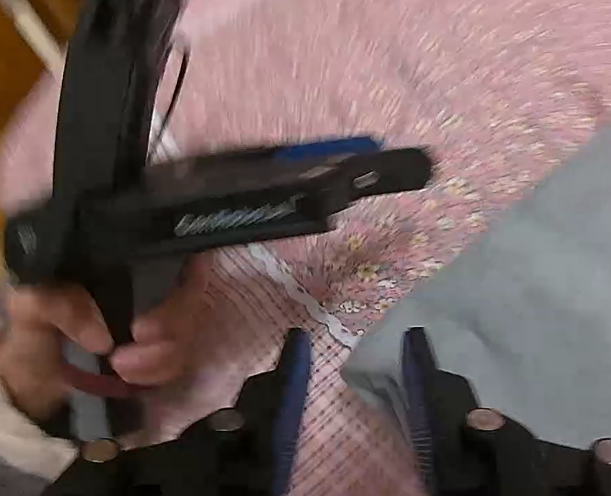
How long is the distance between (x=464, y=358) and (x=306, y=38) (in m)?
0.288

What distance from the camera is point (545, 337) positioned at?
17.5cm

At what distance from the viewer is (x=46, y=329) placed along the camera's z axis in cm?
15.6

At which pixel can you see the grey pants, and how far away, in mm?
[577,292], 177 mm

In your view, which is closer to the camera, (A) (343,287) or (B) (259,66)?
(A) (343,287)

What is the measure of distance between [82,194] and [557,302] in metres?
0.210

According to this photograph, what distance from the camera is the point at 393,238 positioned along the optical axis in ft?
0.774

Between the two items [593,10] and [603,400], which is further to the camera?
[593,10]

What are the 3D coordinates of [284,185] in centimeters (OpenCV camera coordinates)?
(-0.7, -2.0, 13.3)

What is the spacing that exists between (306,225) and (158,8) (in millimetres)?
91

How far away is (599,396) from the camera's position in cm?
15.4

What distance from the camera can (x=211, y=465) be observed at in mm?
71

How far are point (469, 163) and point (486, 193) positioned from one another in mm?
25

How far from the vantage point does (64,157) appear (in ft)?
0.413

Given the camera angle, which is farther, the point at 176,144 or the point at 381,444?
the point at 176,144

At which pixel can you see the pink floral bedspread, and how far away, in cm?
(597, 32), 25.1 cm

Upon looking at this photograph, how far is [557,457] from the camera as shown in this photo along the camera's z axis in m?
0.066

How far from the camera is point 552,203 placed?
208 mm

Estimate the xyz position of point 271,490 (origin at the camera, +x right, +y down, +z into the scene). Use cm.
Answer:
(-0.8, 4.6, 7.0)
